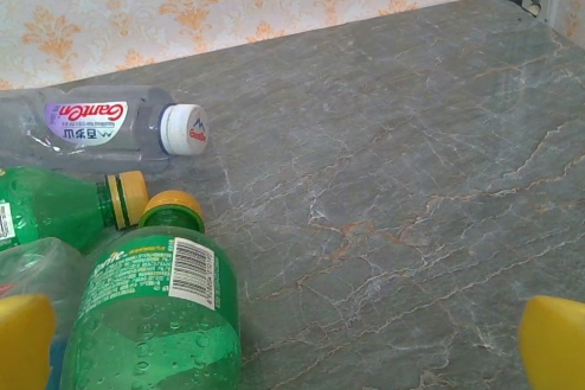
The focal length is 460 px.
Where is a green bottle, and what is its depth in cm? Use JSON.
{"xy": [152, 364], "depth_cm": 13.7}
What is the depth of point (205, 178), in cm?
29.4
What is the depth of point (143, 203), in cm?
25.6
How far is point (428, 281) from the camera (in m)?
0.21
